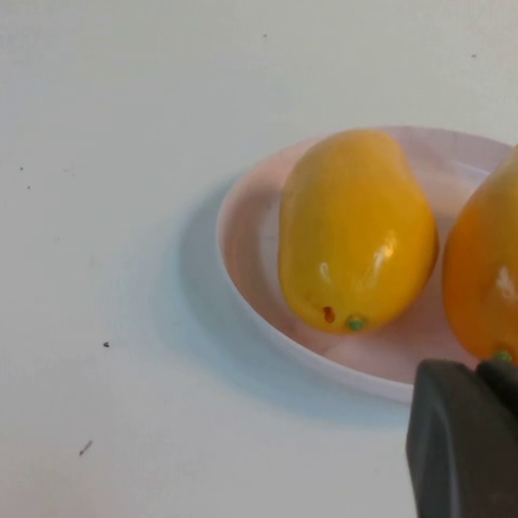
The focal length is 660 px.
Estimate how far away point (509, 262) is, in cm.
22.9
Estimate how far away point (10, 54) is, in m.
0.517
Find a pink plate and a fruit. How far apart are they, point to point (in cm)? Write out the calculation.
Pink plate: at (377, 361), depth: about 27.1 cm
Fruit: at (358, 227), depth: about 24.5 cm
Difference in the image plane: about 5.5 cm
Depth difference = 27.1 - 24.5 = 2.6 cm
Total distance = sqrt(difference in the image plane^2 + depth difference^2) = sqrt(5.5^2 + 2.6^2) = 6.1 cm
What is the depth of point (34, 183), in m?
0.384
